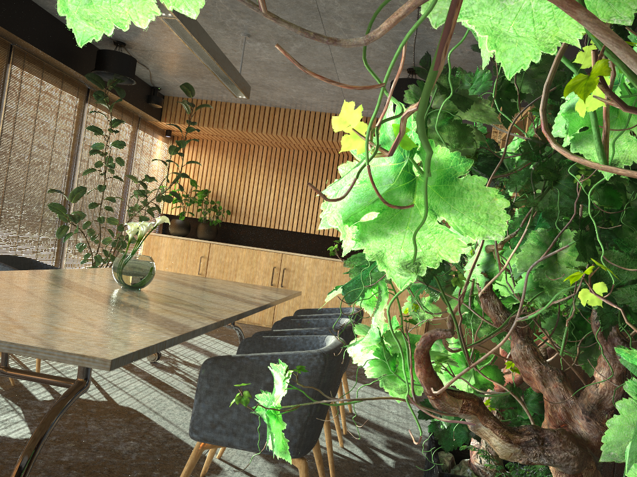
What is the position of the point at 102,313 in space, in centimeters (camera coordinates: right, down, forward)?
(-106, 37, 271)

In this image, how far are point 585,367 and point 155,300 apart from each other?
111 inches

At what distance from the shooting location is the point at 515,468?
1417mm

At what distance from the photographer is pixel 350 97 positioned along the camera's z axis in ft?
24.7

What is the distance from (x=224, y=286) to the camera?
16.6ft

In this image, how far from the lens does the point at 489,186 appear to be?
87cm

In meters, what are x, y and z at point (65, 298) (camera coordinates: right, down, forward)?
(-1.39, 0.33, 3.03)

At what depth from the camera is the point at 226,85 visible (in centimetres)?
552

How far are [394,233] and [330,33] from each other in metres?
5.47

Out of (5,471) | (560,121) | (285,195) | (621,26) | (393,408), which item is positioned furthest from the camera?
(285,195)

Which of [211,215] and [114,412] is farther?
[211,215]

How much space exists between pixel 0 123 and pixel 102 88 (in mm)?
1190

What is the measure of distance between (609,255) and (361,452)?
368cm

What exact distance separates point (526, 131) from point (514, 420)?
4.63 ft

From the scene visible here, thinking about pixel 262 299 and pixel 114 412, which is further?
pixel 262 299

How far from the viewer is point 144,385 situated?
4811 millimetres

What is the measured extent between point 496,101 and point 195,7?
2.78ft

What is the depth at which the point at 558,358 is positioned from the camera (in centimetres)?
219

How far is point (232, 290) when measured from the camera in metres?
4.81

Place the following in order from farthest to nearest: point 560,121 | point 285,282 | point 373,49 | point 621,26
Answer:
point 285,282 > point 373,49 > point 621,26 > point 560,121

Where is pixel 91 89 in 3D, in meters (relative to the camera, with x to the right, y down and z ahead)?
(-2.99, -1.97, 7.28)

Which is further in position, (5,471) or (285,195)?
(285,195)

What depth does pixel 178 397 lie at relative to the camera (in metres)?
4.59
